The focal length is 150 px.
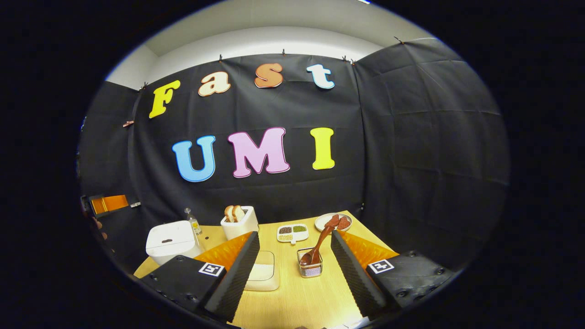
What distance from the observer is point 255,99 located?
2.756 ft

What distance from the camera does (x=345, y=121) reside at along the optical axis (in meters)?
1.021

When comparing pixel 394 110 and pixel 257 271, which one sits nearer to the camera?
pixel 257 271

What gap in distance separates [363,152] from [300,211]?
2.273 feet

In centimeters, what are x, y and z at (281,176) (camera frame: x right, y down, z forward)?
(-7.3, 6.2, 92.0)

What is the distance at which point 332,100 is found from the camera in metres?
1.004

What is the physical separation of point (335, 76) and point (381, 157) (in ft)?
2.906

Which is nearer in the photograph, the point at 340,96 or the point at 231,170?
the point at 231,170

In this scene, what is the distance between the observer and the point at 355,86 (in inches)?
42.36

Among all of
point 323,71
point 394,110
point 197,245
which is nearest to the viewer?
point 197,245

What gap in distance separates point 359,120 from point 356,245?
1.185m

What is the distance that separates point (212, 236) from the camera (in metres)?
0.658

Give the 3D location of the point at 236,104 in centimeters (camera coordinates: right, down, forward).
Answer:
(-36.4, -46.6, 81.5)

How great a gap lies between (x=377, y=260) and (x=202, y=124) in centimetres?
103.6

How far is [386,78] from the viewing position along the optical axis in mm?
751

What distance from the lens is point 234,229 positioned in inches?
22.01

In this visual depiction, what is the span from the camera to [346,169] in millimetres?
1016

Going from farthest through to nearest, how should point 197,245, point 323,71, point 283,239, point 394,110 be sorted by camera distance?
point 323,71, point 394,110, point 283,239, point 197,245

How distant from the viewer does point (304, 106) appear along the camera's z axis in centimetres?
94.0

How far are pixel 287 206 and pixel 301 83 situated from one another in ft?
3.312

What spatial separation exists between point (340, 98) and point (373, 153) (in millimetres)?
560

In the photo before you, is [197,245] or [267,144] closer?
[197,245]

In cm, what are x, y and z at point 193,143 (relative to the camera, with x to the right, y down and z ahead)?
(-64.9, -18.3, 78.6)
